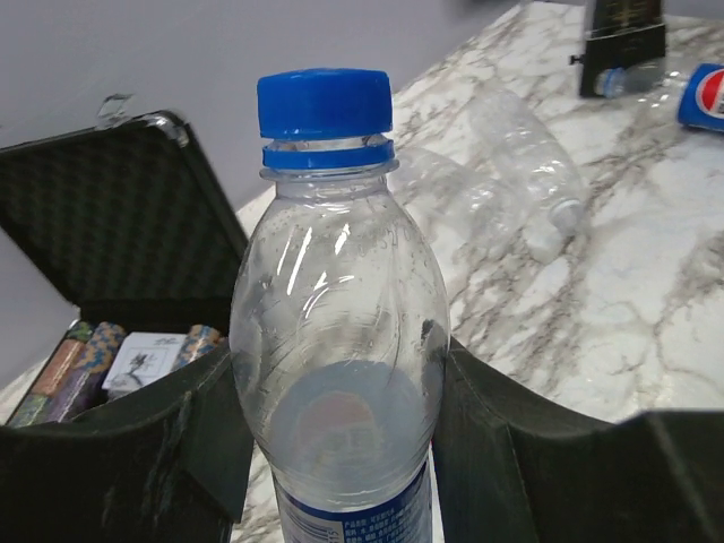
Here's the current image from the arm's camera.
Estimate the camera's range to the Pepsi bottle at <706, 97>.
41.8 centimetres.
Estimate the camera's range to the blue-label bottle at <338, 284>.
9.6 centimetres.
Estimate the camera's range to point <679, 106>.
43.9 centimetres.
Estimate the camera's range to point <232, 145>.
61.1 centimetres.
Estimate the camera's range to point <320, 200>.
9.6 centimetres.
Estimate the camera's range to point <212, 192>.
38.3 centimetres.
